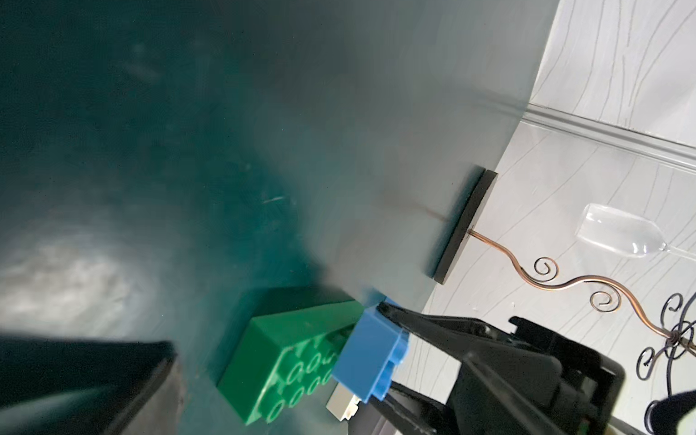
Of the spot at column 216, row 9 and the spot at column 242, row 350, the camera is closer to the spot at column 216, row 9.
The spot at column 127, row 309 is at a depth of 7 centimetres.
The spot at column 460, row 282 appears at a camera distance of 75 centimetres.
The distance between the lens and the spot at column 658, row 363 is 60 centimetres.
